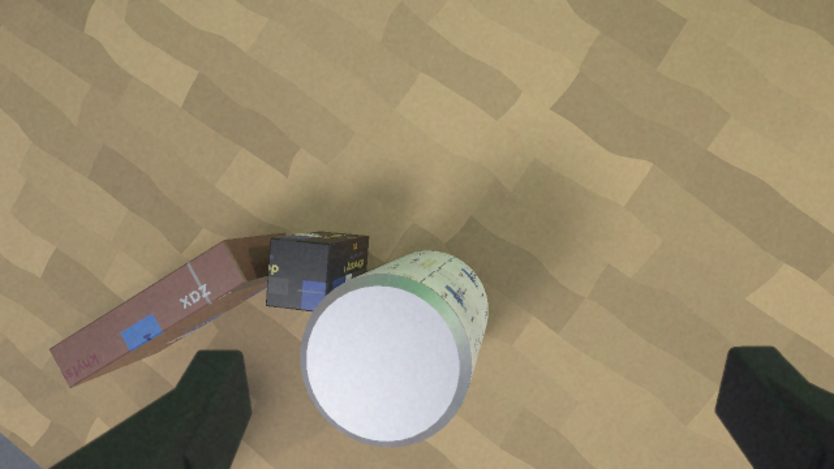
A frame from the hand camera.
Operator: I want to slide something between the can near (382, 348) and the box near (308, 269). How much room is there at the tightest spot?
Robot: 0.7 centimetres
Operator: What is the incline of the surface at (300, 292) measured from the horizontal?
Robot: 0 deg
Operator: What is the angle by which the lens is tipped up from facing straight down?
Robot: 10 deg
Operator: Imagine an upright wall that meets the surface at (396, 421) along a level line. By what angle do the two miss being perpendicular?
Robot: 0 deg
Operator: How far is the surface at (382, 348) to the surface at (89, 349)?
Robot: 16.9 centimetres
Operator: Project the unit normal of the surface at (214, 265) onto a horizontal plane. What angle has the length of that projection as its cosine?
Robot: 90 deg
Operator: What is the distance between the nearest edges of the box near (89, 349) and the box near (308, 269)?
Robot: 0.9 centimetres
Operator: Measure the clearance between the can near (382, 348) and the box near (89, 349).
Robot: 4.6 centimetres
